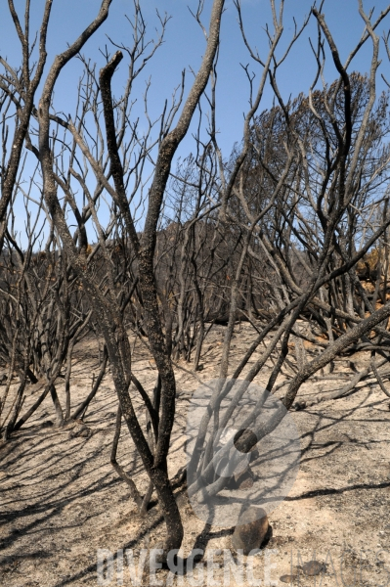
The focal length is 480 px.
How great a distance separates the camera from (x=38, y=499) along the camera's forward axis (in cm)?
225

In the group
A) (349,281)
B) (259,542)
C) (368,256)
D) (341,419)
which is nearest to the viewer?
(259,542)

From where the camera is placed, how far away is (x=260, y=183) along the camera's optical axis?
2672 mm

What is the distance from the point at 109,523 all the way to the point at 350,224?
1.74 metres

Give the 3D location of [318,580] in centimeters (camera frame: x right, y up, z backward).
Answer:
(38, -89, -148)

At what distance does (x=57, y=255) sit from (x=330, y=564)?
149 inches

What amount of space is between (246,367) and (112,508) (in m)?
2.57

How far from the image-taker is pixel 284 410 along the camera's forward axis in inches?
68.3

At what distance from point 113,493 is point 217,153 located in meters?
1.66

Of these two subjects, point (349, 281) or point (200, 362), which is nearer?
point (349, 281)

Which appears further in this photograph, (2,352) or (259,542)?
(2,352)

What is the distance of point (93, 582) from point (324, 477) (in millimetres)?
1075

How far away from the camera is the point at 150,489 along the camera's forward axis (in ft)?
6.29

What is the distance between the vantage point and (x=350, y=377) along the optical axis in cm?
355

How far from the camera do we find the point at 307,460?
2.33 meters

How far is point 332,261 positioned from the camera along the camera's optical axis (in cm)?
345

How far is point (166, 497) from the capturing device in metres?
1.57

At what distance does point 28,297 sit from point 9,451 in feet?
4.49

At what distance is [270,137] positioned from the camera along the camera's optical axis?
2.65 metres

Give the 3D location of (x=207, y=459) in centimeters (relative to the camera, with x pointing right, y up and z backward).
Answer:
(5, -71, -206)

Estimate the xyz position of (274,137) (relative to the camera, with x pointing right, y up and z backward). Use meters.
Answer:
(0.91, 1.79, -5.49)

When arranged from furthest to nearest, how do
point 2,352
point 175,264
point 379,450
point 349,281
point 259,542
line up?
point 175,264 > point 2,352 > point 349,281 > point 379,450 > point 259,542

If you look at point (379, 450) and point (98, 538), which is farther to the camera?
point (379, 450)
